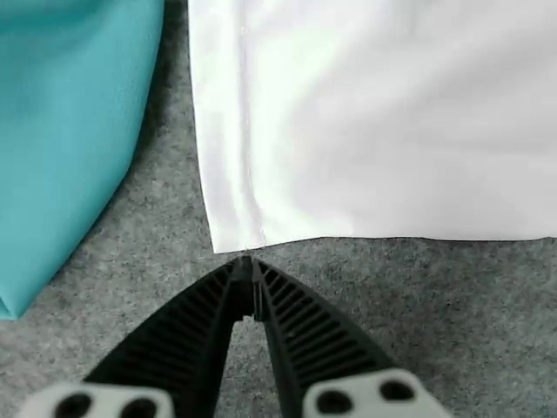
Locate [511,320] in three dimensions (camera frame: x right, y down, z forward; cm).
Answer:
(11.9, 5.7, 19.5)

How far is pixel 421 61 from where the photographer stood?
15.3cm

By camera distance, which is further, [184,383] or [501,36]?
[501,36]

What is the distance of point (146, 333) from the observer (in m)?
0.09

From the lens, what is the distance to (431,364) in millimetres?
202

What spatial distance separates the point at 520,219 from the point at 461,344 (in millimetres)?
69

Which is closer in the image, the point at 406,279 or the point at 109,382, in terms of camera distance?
the point at 109,382

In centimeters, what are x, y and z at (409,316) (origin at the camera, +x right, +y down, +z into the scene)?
(6.8, 5.4, 19.2)

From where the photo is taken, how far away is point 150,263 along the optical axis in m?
0.18

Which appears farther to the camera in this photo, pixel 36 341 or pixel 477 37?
pixel 36 341

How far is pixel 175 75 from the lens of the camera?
0.15 metres

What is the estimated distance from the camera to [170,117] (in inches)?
6.27

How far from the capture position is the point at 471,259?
0.602ft

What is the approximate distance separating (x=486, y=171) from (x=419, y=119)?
1.53 inches

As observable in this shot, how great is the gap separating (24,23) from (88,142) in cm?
4.4

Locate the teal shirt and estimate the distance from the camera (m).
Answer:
(70, 131), 0.147 m

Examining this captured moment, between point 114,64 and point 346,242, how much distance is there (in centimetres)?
11.8

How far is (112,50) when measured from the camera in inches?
5.53
